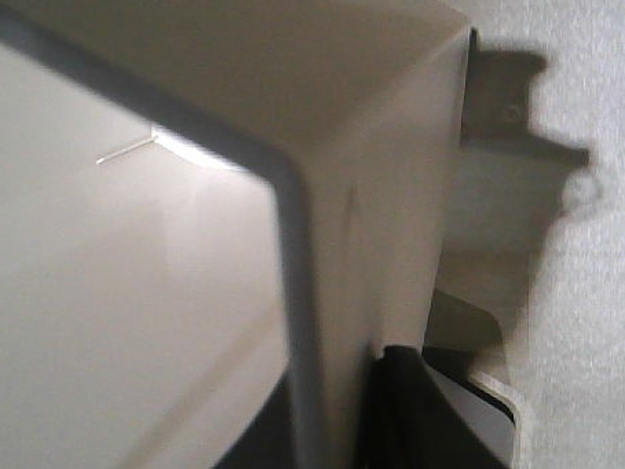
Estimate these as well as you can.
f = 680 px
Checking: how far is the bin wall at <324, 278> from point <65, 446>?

20.6cm

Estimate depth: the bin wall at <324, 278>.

9.4cm

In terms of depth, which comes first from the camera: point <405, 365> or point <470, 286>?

point <405, 365>

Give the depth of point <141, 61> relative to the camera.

11.3cm

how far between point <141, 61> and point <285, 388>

5.8cm

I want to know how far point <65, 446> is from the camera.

26.3cm

